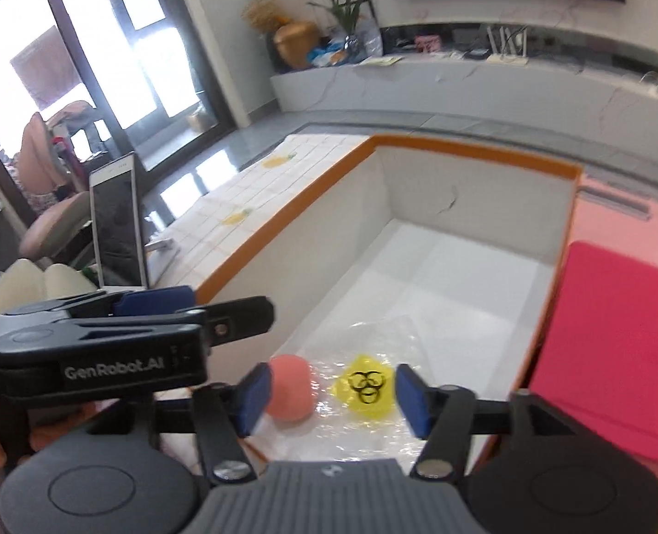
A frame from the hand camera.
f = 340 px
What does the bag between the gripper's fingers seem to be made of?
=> It seems to be made of thin, clear plastic.
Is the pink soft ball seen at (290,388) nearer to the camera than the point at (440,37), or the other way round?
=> The pink soft ball seen at (290,388)
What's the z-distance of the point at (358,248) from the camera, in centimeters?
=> About 37.9 cm
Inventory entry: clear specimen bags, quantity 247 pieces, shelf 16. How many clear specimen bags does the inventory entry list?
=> The entry lists 247 pieces.
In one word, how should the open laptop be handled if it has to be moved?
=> Carefully
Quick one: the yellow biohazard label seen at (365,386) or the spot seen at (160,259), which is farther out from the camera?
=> The spot seen at (160,259)
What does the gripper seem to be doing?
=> It seems to be picking up or placing a clear plastic bag at the white box.
